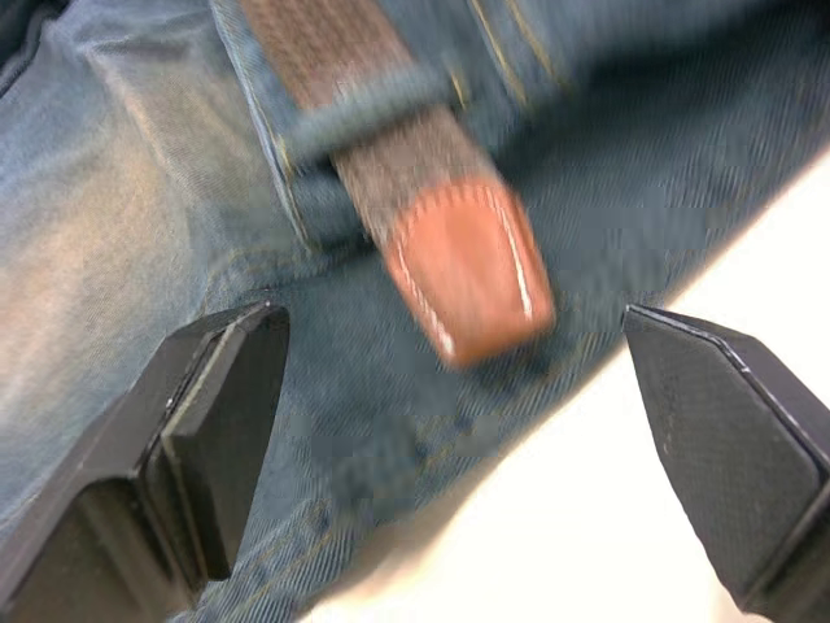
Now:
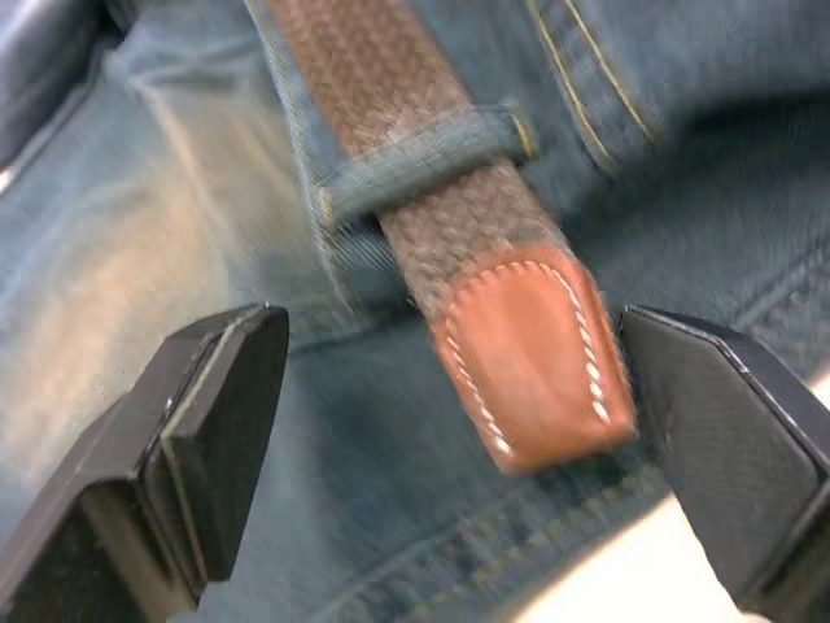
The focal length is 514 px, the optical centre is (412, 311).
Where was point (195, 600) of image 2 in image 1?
on the gripper
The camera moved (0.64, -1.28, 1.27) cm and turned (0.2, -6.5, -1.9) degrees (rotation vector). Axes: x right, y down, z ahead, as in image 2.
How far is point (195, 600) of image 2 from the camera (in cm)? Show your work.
Match in image 1: it moves with the camera, so can't triangulate
Estimated depth: about 7.2 cm
